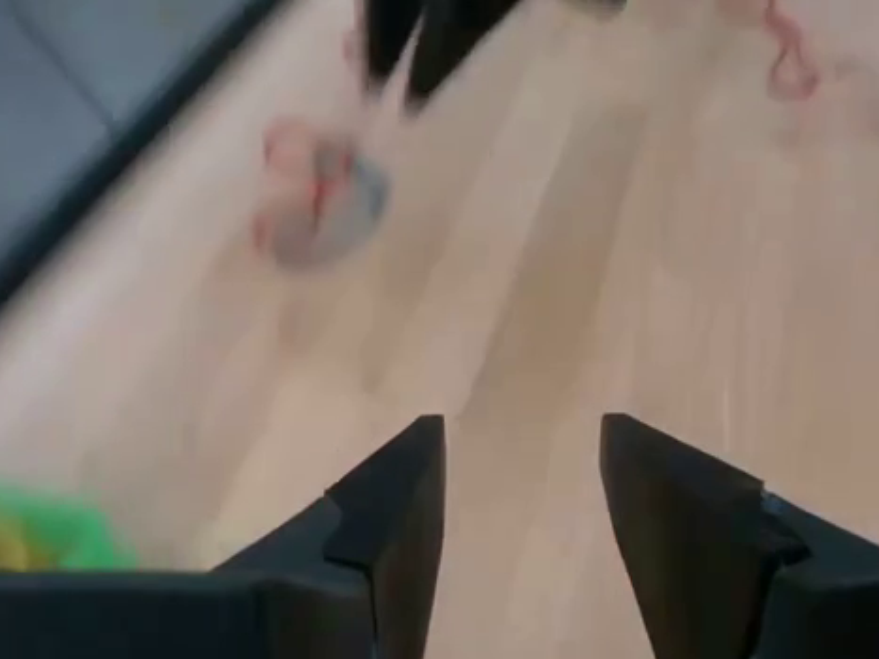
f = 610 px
I'd like to know the vertical offset, gripper frame, from my fingers' line to the green basket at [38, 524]. -> down by 9.2 cm
How big is the sideways gap from the hand to the green basket, and which way? -> left by 17.8 cm
how far forward along the tool axis is the green basket relative to the finger tips -> 10.2 cm
